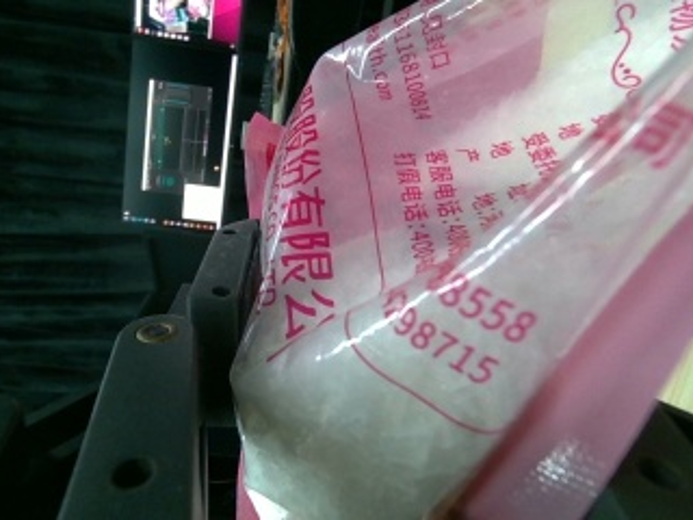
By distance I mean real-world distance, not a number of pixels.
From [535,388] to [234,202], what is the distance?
71.67 inches

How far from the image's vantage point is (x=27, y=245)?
2069mm

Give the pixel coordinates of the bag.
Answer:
(492, 250)

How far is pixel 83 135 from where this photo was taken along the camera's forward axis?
2.015 metres

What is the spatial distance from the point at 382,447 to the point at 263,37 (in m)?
1.880

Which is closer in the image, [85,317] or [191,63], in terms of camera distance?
[191,63]

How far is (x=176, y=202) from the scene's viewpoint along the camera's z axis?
176.4 cm

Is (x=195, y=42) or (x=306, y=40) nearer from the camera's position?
(x=306, y=40)

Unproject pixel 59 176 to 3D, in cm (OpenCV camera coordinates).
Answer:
(-131.8, -38.3, 203.3)

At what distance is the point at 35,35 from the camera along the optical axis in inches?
74.55

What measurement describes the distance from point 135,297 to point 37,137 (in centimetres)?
84.9

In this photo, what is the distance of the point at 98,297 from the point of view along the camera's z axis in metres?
2.154

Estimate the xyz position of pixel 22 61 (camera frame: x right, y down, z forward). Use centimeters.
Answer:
(-141.4, -86.8, 191.2)

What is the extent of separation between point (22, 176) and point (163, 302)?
87.3 cm

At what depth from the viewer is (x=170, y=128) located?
5.591ft

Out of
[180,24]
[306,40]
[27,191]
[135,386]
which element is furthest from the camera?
[27,191]

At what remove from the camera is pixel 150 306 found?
204.5 centimetres

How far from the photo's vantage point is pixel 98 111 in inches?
78.91
